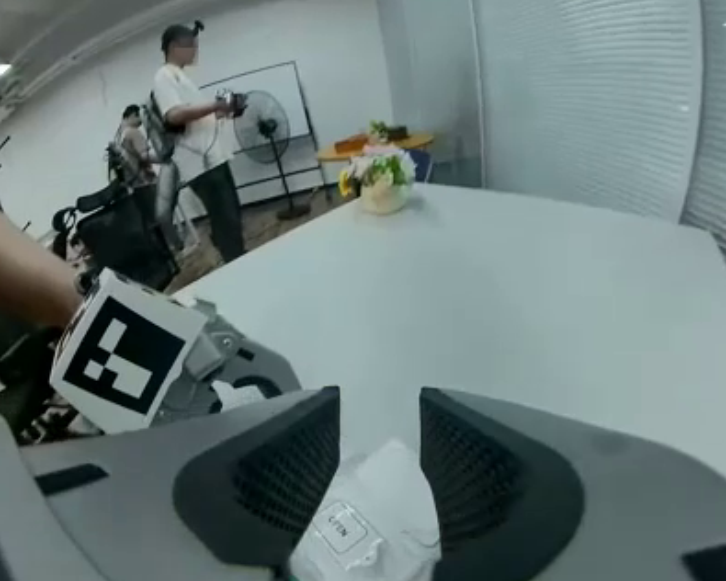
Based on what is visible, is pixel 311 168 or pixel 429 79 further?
pixel 311 168

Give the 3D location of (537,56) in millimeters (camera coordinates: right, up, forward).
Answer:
(703, 938, 770)

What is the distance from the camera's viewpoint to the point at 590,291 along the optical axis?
38.0cm

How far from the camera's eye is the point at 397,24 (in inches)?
81.58

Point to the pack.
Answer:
[363,546]

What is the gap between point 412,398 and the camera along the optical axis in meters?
0.316

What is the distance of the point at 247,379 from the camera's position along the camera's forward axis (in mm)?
213

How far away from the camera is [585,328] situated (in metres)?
0.329

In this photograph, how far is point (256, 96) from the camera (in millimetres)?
2844

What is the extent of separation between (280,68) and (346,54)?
900mm

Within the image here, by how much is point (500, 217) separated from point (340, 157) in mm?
1560

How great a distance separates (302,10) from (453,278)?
4.285m

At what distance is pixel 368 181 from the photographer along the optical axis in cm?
74.3

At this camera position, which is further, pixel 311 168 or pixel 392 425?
pixel 311 168

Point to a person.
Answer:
(186, 127)

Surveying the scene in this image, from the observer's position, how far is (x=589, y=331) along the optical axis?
32.2cm

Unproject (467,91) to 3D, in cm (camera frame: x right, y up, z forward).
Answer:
(64.1, 122.6, 139.1)

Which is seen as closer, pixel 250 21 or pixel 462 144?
pixel 462 144

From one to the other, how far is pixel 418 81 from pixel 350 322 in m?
2.612
